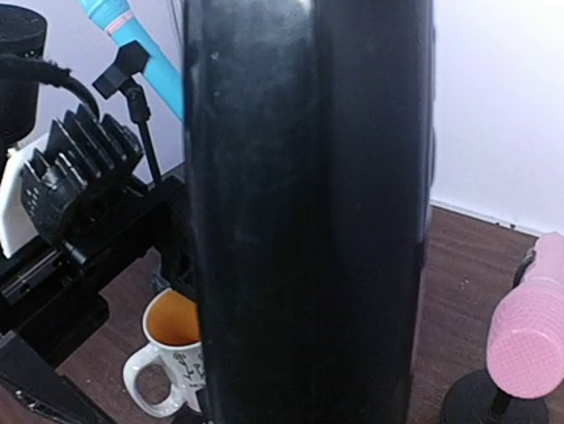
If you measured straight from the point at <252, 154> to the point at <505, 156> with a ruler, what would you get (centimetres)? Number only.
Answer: 64.7
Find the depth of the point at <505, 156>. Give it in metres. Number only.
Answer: 0.597
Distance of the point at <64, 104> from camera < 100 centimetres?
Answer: yes
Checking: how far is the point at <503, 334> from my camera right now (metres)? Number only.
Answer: 0.165
